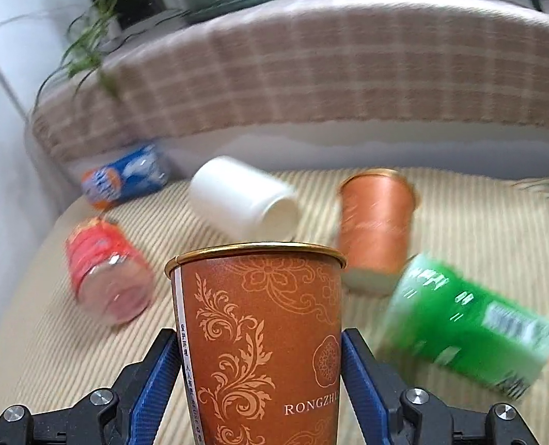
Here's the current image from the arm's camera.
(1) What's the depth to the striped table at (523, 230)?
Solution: 24.0 cm
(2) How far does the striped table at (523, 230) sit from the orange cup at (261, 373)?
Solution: 29.7 cm
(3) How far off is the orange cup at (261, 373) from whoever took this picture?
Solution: 8.0 cm
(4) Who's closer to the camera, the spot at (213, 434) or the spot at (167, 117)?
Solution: the spot at (213, 434)
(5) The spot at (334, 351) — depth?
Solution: 9.4 cm
